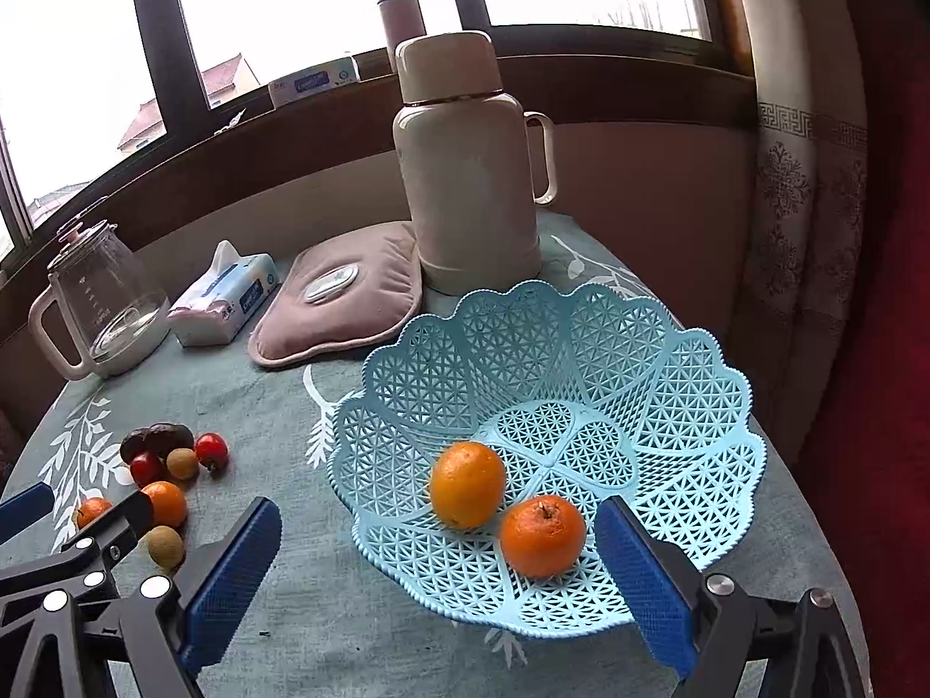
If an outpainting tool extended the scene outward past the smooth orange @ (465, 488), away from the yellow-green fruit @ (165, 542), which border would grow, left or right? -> right
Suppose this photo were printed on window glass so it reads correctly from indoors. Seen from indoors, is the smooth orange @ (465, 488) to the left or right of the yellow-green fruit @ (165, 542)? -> right
